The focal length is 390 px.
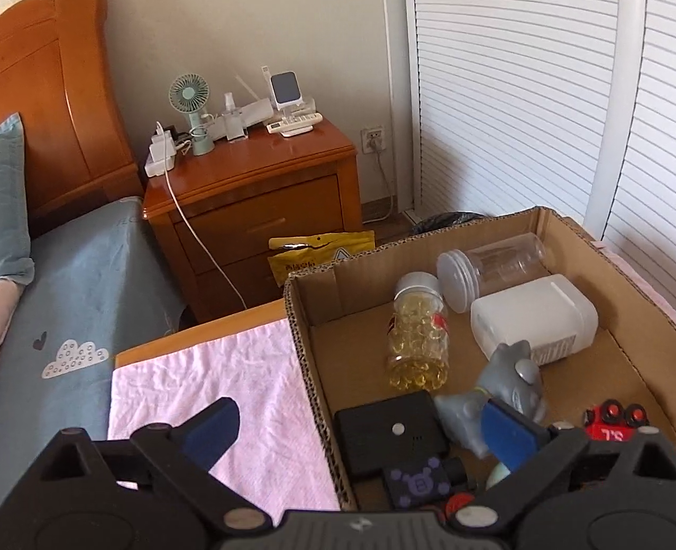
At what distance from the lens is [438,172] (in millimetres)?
1197

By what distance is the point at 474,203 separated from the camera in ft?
3.439

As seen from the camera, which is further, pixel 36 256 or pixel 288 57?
pixel 288 57

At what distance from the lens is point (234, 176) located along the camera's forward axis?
77.7 cm

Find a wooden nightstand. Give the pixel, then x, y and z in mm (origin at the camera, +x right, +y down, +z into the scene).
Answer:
(259, 192), at (-166, -176, 816)

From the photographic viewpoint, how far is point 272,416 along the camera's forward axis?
287mm

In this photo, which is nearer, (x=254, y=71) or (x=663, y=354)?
(x=663, y=354)

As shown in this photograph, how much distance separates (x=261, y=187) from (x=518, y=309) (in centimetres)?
65.4

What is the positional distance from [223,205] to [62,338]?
425 millimetres

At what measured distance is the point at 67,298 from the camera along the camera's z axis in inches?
23.23

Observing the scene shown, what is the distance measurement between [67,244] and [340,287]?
2.434 ft

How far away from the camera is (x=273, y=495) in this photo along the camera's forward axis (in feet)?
0.787

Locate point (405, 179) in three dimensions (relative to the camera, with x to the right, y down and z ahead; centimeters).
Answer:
(23.9, -34.4, 137.1)

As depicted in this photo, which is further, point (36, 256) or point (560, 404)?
point (36, 256)

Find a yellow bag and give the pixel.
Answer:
[320,255]

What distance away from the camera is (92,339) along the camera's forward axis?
0.512m

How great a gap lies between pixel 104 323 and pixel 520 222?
0.582 metres

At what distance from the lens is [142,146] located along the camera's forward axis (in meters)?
0.964

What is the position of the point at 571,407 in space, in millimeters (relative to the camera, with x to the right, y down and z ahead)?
(167, 93, 235)
